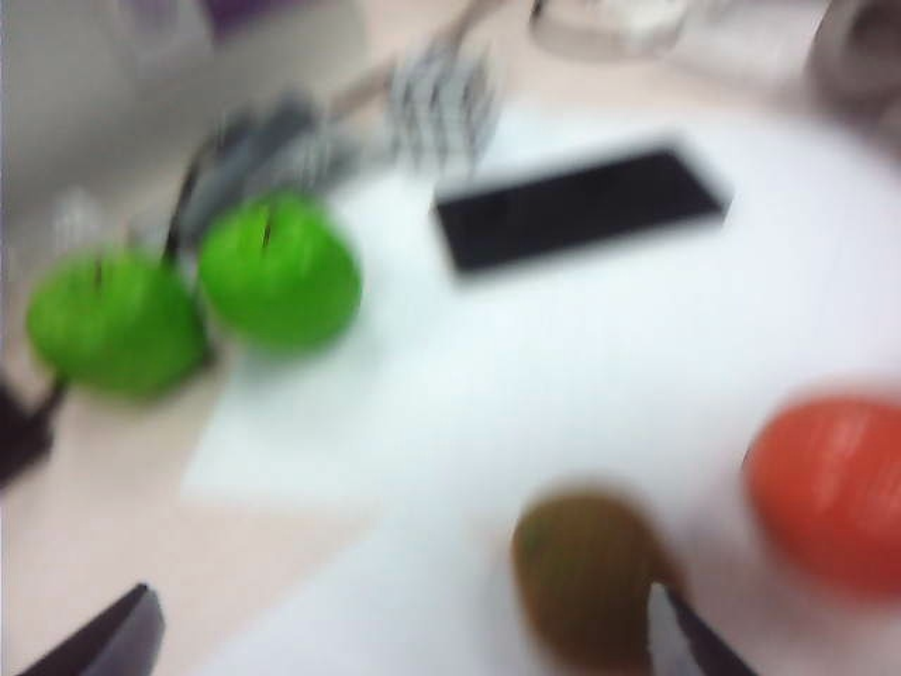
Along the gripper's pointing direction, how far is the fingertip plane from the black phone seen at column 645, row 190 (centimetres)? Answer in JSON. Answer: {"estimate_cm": 31.9}
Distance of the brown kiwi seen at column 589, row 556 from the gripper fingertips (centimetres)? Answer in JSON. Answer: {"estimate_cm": 13.1}
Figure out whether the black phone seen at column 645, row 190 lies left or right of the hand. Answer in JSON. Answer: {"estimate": "right"}
